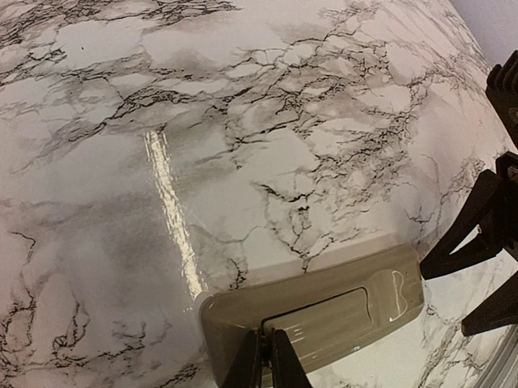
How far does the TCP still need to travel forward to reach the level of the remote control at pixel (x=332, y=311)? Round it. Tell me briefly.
I'd say 2 cm.

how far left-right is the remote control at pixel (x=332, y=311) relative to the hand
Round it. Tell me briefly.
Approximately 3 cm right.

